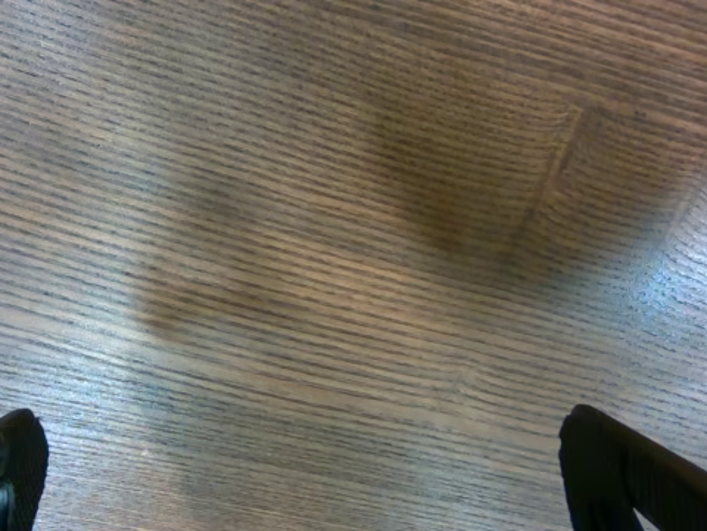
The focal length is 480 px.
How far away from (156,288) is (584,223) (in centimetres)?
11.2

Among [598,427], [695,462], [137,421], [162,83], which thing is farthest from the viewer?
[695,462]

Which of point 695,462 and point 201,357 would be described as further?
point 695,462

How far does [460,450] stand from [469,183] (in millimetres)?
79

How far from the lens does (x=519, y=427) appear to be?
14.4 cm

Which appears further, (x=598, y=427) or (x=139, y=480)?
(x=139, y=480)

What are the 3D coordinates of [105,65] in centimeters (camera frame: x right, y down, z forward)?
(-5.7, -4.6, 10.5)

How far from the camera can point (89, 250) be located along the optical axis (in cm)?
11.6

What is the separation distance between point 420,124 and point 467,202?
0.02m

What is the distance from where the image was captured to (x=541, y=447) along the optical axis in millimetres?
147

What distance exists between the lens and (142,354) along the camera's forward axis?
0.410 feet

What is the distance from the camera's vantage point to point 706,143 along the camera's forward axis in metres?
0.13

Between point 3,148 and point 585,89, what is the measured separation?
14.0cm

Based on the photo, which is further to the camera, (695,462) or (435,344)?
(695,462)

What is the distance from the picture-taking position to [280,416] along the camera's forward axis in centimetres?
13.5

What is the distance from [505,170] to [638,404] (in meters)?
0.08

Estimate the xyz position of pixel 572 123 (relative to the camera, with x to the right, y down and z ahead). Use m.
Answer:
(0.053, -0.035, 0.121)

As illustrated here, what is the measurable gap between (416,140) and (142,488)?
0.13m

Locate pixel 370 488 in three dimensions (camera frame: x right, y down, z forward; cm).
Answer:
(0.5, 6.8, 14.5)

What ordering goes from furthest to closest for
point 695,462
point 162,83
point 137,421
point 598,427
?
point 695,462 → point 137,421 → point 162,83 → point 598,427

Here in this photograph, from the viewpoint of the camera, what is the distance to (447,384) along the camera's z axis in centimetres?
13.8

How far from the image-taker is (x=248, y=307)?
12.5 cm

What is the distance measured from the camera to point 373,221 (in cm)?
12.2
